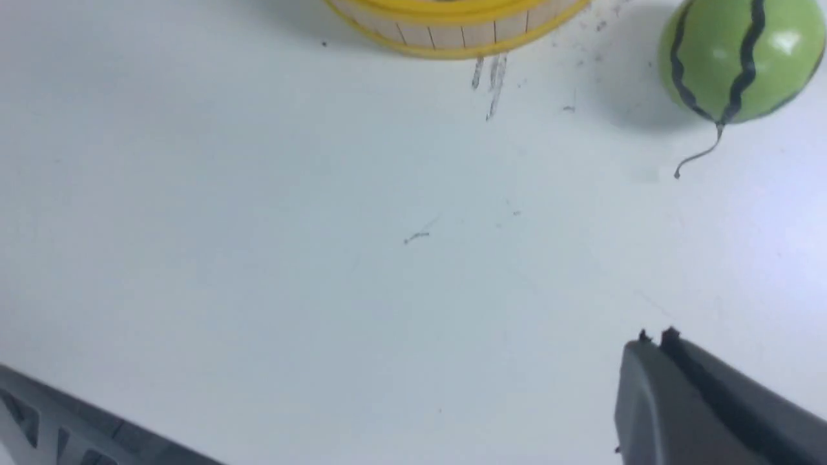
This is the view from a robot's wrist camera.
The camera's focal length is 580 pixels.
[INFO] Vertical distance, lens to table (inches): 14.1
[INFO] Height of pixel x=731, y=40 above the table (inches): 2.9
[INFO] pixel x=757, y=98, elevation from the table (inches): 2.3
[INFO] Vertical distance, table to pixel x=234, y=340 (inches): 0.0
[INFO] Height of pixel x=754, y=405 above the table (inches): 10.3
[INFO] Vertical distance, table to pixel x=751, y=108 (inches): 2.0
